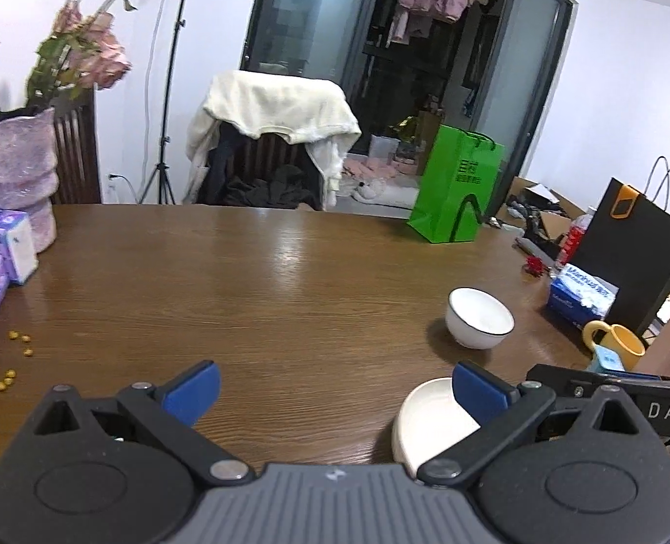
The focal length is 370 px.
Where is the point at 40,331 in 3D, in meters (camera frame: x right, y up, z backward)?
(-0.391, -0.078, -0.364)

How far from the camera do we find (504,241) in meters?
1.013

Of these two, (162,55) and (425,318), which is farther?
(162,55)

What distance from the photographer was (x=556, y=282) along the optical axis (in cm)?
68.3

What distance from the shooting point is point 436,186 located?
0.829 metres

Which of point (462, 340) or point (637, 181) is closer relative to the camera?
point (462, 340)

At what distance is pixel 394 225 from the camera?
2.936 ft

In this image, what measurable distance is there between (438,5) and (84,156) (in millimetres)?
2776

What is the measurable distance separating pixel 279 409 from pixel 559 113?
3.158m

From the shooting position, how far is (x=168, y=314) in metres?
0.464

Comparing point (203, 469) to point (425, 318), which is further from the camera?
point (425, 318)

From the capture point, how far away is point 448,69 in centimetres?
376.8

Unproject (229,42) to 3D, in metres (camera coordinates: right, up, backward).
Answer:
(-0.545, 1.185, -1.565)

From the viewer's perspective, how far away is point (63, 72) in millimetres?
353

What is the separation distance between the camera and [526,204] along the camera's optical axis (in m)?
2.707

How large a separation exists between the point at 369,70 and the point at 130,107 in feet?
9.429

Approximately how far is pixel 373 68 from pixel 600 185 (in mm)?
2585
